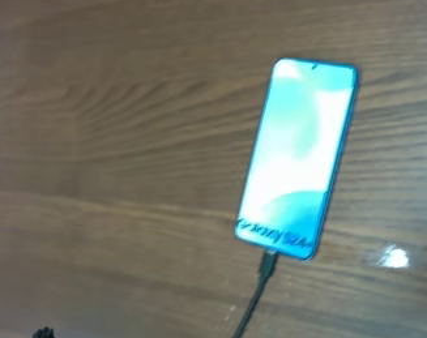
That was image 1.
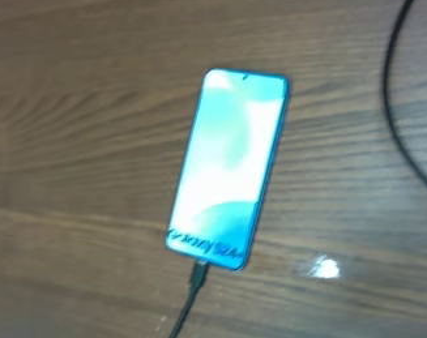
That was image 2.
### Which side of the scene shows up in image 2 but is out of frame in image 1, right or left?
Right.

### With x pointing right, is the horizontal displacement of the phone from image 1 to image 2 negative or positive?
Negative.

